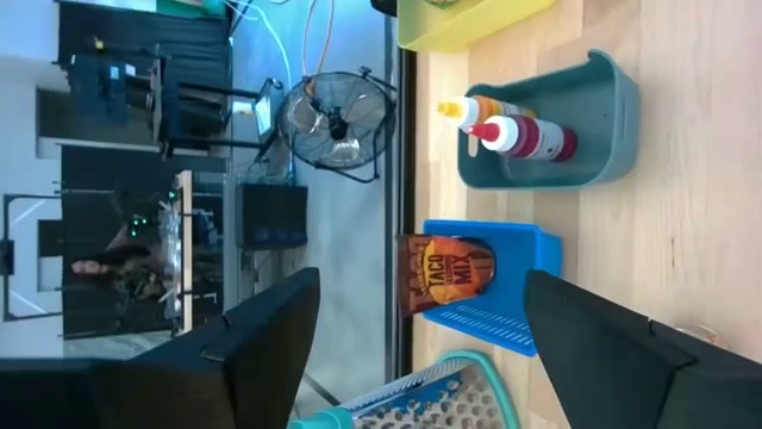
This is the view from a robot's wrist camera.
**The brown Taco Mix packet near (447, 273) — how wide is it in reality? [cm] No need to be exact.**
Around 7 centimetres, I'd say.

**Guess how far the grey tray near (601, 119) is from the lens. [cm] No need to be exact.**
That's 33 centimetres.

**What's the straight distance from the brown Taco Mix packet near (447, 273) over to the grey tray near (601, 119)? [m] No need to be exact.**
That's roughly 0.20 metres.

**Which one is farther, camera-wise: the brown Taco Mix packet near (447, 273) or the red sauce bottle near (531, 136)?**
The brown Taco Mix packet is the more distant one.

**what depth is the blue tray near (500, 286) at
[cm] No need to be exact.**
Approximately 42 centimetres.

